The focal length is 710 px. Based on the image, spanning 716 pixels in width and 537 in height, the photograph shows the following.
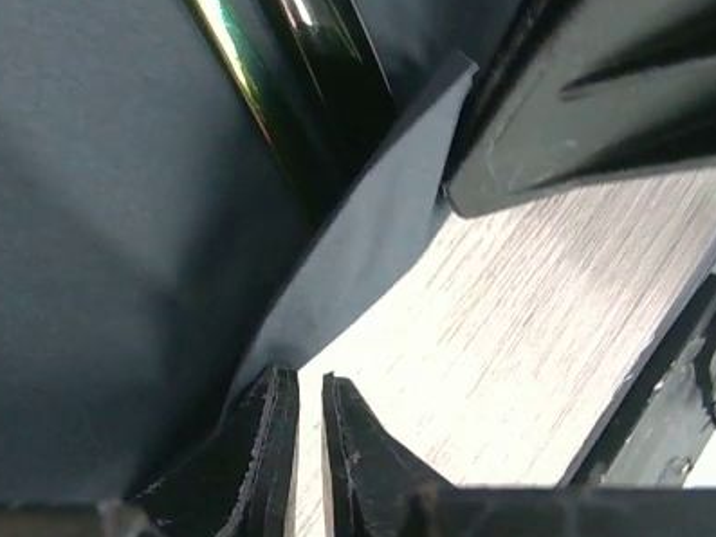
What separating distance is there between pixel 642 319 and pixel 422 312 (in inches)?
6.00

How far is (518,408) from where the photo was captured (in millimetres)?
247

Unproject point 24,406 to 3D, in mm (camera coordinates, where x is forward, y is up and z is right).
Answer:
(116, -23, -57)

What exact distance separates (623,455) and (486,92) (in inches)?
9.51

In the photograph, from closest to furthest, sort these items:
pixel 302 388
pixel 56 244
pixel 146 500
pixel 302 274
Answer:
1. pixel 146 500
2. pixel 56 244
3. pixel 302 274
4. pixel 302 388

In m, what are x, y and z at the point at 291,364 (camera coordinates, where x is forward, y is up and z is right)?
(0.159, -0.022, -0.015)

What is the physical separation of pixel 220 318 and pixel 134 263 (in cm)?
2.4

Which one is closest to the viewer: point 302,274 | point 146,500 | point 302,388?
point 146,500

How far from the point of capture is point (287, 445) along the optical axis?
11.3cm

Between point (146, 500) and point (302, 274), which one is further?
point (302, 274)

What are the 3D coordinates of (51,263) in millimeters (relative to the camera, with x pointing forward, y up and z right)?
(113, 1, -50)

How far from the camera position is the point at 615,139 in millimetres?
157

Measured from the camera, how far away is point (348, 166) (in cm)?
15.2

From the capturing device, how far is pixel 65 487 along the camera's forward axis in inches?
4.98

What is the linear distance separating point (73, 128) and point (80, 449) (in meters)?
0.06

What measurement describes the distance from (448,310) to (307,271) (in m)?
0.07

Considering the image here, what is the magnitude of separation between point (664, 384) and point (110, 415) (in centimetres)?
29.2

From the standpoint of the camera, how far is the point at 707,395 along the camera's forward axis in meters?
0.38

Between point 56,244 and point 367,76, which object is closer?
point 56,244

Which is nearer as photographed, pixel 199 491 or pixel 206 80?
pixel 199 491

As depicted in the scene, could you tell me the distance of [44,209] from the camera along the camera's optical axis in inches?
4.32

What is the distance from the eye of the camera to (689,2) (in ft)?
0.44

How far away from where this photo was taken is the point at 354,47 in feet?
0.47
